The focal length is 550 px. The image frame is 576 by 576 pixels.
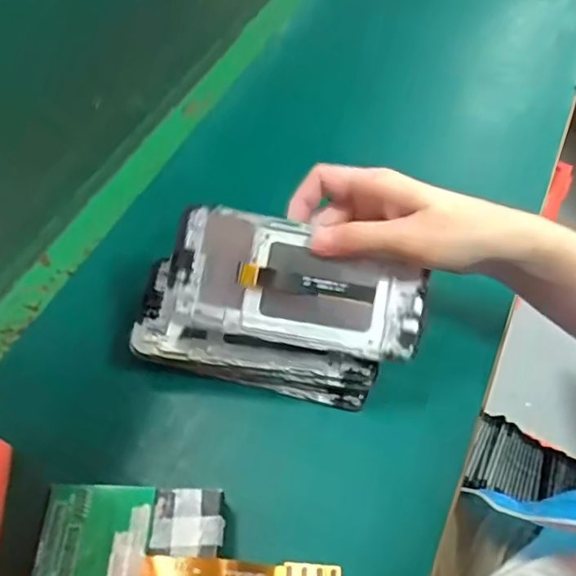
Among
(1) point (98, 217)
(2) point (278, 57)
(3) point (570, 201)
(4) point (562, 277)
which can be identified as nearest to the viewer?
(4) point (562, 277)

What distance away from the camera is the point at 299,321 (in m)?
0.341

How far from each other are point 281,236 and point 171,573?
196mm

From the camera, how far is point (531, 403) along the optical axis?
1.137 metres

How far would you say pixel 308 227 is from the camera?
0.342 meters

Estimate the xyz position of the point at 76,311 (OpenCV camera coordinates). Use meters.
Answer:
(-0.154, 0.017, 0.403)

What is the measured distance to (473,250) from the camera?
1.045 feet

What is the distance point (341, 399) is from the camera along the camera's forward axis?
0.373 metres

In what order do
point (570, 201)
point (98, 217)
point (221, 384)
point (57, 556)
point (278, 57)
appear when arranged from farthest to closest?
1. point (570, 201)
2. point (278, 57)
3. point (98, 217)
4. point (221, 384)
5. point (57, 556)

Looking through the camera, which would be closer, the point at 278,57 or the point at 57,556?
the point at 57,556

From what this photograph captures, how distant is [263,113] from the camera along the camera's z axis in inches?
26.24

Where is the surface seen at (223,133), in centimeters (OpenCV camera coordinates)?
(-8.0, -19.3, 69.0)

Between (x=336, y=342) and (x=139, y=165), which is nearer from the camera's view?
(x=336, y=342)

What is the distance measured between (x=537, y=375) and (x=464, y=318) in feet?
2.613

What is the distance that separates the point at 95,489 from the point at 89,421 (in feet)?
0.216

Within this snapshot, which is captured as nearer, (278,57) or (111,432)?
(111,432)

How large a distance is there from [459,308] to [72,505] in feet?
0.970

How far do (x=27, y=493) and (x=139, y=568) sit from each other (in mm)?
104

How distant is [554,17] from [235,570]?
692mm

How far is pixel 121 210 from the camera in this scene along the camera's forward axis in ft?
1.492

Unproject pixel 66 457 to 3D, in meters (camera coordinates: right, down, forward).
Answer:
(-0.141, 0.108, 0.353)

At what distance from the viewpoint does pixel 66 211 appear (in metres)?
0.490

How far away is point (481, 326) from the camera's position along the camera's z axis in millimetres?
420
